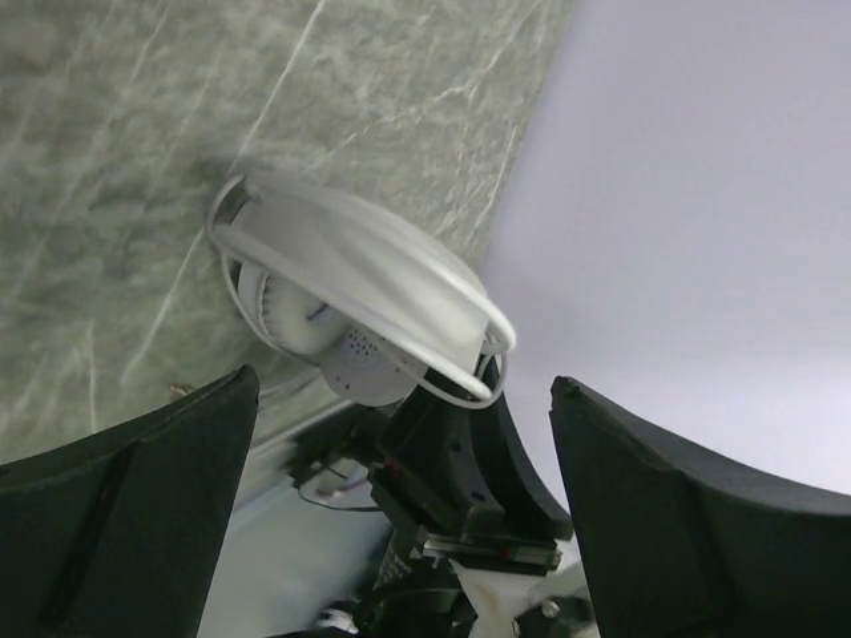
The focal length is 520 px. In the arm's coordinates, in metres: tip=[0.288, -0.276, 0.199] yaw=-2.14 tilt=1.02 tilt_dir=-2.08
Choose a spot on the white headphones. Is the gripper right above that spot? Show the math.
White headphones: at (343, 286)
Spot straight below the gripper: (35, 186)
Gap right in the image: about 0.045 m
Gap up in the image: about -0.029 m
Image right, in the arm's axes = (cos(yaw), sin(yaw)) = (cos(-2.14), sin(-2.14)) = (-0.539, -0.842)
Image up, in the arm's axes = (-sin(yaw), cos(yaw)) = (0.842, -0.539)
Move = gap right * image right + gap up * image up = 0.045 * (-0.539, -0.842) + (-0.029) * (0.842, -0.539) = (-0.049, -0.022) m
Goal = tip + move = (0.288, -0.276) + (-0.049, -0.022) = (0.239, -0.298) m
Length of the move = sqrt((-0.049)^2 + (-0.022)^2) = 0.054 m
Lined up (within 0.02 m)? 0.054 >= 0.02, so no
